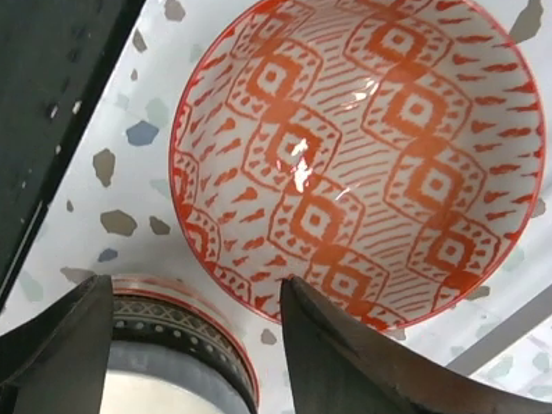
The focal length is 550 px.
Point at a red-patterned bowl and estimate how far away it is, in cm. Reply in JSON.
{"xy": [356, 150], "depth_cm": 21.6}
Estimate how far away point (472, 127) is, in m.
0.19
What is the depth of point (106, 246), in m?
0.29
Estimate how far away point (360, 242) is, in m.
0.21
